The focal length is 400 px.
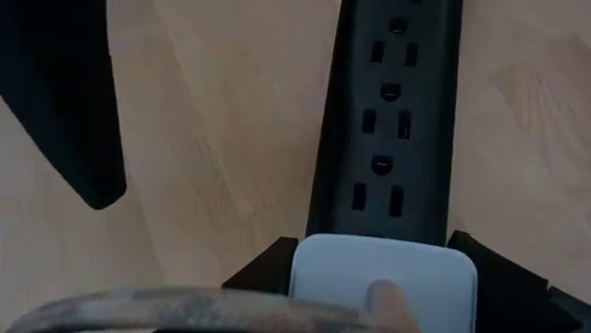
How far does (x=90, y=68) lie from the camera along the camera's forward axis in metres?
0.091

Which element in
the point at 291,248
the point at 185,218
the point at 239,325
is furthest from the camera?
the point at 185,218

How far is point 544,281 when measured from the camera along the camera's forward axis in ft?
0.237

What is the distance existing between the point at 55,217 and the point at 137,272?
0.169 feet

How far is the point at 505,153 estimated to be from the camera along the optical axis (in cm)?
15.6

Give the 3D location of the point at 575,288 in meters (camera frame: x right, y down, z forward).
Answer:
(0.105, 0.046, 0.137)

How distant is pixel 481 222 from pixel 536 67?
72mm

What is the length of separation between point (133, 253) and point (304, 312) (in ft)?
0.435

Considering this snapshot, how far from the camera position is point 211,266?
0.172m

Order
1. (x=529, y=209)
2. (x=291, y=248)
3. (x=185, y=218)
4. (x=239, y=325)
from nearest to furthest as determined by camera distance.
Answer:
(x=239, y=325), (x=291, y=248), (x=529, y=209), (x=185, y=218)

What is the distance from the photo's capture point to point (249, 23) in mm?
198

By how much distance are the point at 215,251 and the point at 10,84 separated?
108 mm

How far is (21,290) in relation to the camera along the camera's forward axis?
19.0cm

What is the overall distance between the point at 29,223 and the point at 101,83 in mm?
140

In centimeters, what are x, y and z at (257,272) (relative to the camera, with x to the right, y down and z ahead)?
(-0.8, 2.2, 8.1)

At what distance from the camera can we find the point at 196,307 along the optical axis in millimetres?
65

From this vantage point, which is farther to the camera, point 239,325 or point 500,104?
point 500,104

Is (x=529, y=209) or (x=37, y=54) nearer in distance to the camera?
(x=37, y=54)

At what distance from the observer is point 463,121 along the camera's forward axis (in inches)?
6.40

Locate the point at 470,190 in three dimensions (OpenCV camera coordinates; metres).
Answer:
(0.072, 0.010, 0.155)

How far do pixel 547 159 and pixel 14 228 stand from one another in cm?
24.4

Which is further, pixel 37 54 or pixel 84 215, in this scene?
pixel 84 215

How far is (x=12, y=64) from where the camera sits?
0.078 m
